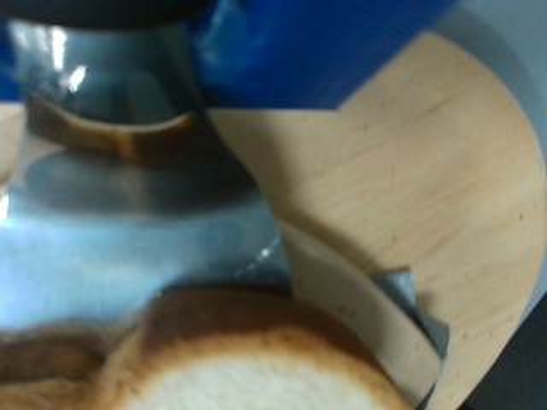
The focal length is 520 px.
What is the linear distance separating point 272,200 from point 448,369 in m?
0.06

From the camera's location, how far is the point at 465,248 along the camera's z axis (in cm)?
12.3

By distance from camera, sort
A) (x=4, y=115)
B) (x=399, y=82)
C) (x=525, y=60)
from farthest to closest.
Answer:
1. (x=525, y=60)
2. (x=399, y=82)
3. (x=4, y=115)

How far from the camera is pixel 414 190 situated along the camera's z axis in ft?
0.38

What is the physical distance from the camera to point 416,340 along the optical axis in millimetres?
103

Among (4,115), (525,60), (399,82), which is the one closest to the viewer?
(4,115)

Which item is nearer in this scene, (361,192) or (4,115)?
(4,115)

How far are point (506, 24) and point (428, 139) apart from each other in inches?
1.58

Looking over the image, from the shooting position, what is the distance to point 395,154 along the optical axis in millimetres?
113

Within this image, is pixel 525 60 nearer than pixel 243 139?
No

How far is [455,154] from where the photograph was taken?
11.7 cm

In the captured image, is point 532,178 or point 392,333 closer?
point 392,333

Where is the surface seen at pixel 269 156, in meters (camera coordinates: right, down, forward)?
(-0.003, -0.009, 0.106)

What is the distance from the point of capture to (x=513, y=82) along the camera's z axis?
0.436ft

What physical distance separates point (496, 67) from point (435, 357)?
7.3 cm

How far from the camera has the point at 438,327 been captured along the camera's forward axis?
4.29 inches

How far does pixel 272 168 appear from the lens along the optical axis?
10.7 cm

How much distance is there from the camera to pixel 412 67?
0.11m

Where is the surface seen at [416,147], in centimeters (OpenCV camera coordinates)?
(2.9, -1.2, 11.4)

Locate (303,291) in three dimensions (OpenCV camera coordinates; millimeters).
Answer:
(4, 16, 96)

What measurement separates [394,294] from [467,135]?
0.04 metres
